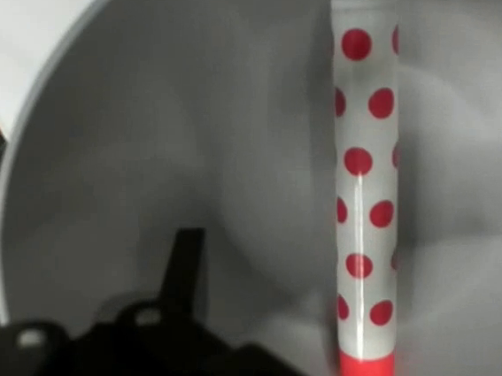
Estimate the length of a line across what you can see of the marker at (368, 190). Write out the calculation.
Physical size ≈ 1.8 cm
Opposite edges: (335, 191), (398, 190)
Size in the image = sqrt((398 - 335)^2 + (191 - 190)^2) = 63 px
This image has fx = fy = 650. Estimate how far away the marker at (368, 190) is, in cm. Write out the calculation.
Distance = focal length * physical size / size in the image = 650 * 1.8 / 63 = 18.6 cm
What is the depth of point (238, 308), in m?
0.200
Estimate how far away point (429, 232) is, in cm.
20.8
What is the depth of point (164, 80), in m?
0.153
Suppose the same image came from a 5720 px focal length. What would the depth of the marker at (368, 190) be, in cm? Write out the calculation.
Distance = focal length * physical size / size in the image = 5720 * 1.8 / 63 = 163.4 cm
